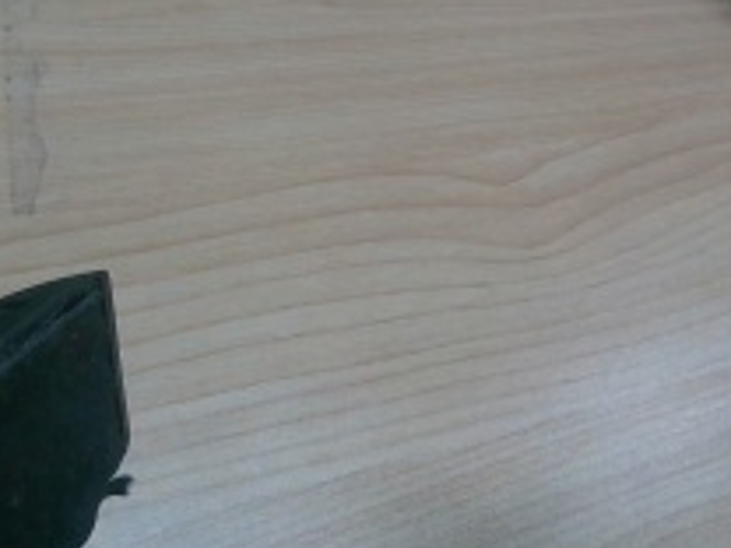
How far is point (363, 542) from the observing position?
0.442 ft

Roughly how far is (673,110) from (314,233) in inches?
4.98

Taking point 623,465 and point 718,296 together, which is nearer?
point 623,465

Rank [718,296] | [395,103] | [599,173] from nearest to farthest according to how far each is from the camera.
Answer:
1. [718,296]
2. [599,173]
3. [395,103]

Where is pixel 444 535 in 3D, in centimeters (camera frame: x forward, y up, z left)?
(13.6, -4.7, -1.4)

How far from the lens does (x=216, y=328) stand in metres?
0.169

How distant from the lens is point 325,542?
135mm

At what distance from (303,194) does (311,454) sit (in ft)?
0.254

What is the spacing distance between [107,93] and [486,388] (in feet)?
0.478

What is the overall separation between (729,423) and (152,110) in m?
0.173

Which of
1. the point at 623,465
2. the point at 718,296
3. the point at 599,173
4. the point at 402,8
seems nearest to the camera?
the point at 623,465

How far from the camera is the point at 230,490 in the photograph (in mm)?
142

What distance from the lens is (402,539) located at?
0.445 ft

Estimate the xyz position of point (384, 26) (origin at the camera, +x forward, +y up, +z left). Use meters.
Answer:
(0.267, 0.086, -0.007)

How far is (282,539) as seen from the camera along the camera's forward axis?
0.135m

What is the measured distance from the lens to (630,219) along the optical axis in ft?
0.652

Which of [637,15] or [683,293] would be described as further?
[637,15]

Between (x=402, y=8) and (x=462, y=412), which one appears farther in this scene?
(x=402, y=8)

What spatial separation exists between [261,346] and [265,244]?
0.032 meters

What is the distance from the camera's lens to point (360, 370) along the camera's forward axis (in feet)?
0.530

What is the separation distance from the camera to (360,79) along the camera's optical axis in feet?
0.793

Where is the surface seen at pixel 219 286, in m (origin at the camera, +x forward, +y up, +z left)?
(0.178, -0.003, 0.033)

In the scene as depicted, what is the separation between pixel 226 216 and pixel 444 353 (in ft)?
0.220
